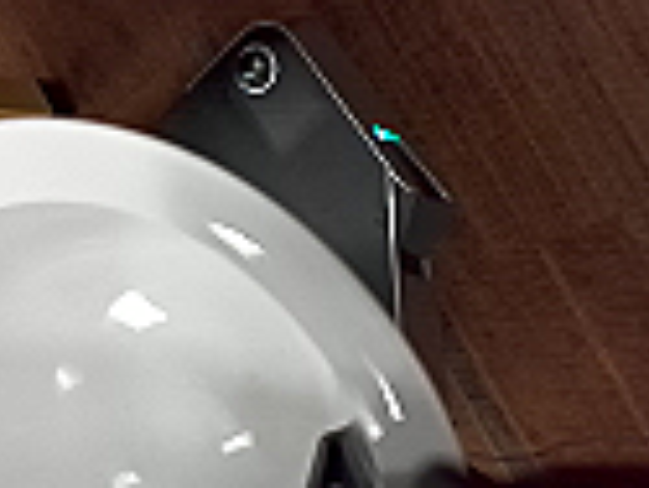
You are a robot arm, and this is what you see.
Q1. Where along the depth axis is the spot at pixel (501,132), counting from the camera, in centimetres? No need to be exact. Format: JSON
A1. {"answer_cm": 72}

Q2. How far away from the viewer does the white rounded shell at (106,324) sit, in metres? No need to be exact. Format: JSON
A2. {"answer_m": 0.16}

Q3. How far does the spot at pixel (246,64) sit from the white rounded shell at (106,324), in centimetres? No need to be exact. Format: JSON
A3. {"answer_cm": 45}

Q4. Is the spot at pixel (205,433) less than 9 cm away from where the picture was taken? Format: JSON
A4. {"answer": false}

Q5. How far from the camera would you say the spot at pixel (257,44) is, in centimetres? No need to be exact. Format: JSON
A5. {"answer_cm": 53}

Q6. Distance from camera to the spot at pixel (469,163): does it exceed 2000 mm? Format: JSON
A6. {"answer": false}

